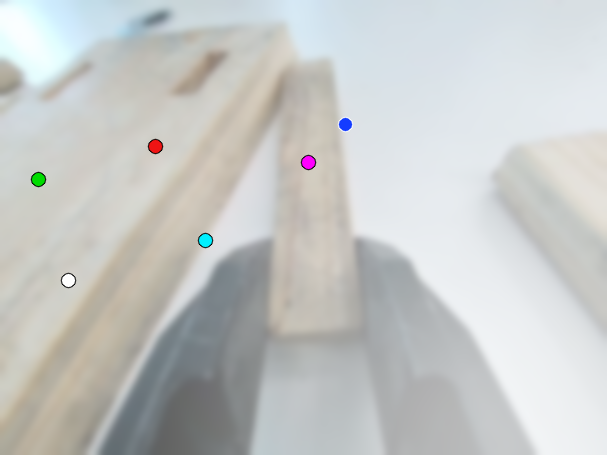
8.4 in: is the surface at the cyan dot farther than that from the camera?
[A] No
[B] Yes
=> A
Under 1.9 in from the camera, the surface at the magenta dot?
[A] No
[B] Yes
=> A
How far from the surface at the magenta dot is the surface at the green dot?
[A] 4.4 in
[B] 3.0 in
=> A
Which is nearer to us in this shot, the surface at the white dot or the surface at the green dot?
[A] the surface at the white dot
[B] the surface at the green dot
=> A
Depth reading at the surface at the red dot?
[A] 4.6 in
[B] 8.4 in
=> A
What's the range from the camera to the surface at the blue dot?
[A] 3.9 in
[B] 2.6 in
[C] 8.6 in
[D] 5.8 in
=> D
